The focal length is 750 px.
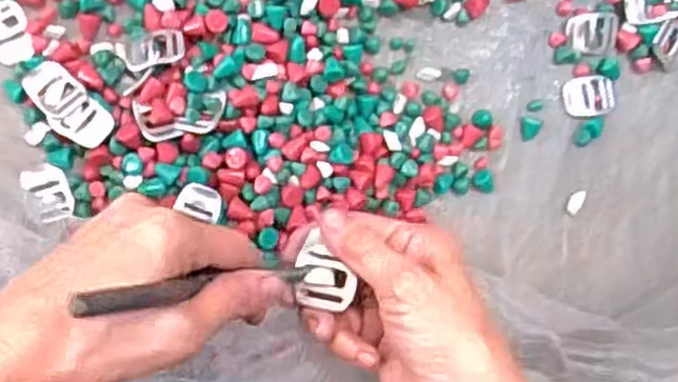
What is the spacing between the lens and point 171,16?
48.0cm

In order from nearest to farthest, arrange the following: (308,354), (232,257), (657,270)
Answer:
(232,257) < (308,354) < (657,270)

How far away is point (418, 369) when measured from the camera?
31.9cm

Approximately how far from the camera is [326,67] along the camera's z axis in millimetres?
499

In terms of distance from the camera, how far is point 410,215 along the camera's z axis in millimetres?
520

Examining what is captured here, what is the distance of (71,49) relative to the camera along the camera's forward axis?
0.478 metres

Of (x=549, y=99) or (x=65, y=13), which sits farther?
(x=549, y=99)

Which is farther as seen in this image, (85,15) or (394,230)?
(85,15)

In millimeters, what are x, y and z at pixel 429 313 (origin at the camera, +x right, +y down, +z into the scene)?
(37, 50, 312)

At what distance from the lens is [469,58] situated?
53.5 centimetres

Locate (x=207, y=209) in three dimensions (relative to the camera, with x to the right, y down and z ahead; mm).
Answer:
(-83, 12, 466)

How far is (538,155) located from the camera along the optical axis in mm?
546

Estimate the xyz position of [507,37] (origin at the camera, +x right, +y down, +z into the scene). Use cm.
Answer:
(12.0, -11.0, 53.9)

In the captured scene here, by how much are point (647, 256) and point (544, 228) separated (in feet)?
0.241

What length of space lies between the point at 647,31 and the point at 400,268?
1.090 ft

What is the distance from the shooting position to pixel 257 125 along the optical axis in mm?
485

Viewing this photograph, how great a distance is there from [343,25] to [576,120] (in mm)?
181

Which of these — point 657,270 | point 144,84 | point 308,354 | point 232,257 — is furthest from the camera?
point 657,270

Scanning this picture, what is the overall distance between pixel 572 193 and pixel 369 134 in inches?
6.30

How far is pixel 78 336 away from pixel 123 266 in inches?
1.20

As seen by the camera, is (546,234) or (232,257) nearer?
(232,257)

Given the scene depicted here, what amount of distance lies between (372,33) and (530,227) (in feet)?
0.584

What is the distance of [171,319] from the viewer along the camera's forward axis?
287mm
